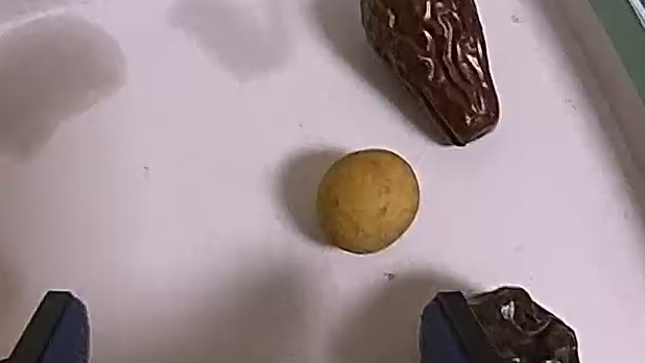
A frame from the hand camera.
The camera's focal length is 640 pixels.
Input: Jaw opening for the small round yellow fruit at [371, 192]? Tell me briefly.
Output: Probably around 2.5 cm.
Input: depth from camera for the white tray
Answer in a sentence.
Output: The white tray sits about 19.0 cm away.
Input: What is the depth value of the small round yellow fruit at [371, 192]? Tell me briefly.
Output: 15.3 cm from the camera.
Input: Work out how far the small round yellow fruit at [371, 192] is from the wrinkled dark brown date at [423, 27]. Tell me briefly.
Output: Best guess: 4.8 cm.
